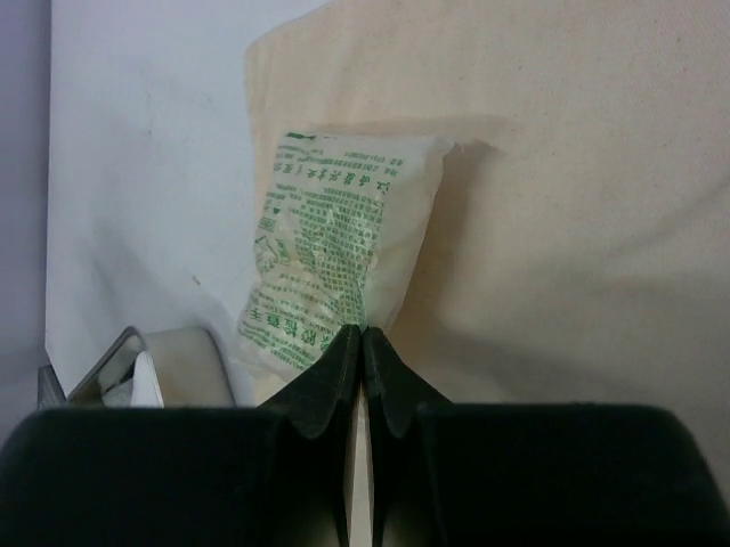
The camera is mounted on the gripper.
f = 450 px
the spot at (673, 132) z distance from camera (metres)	0.111
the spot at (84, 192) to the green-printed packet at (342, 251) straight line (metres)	0.438
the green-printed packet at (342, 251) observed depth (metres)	0.146
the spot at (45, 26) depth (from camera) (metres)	0.501
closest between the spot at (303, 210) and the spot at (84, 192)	spot at (303, 210)
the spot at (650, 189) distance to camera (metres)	0.115
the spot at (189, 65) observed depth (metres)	0.286
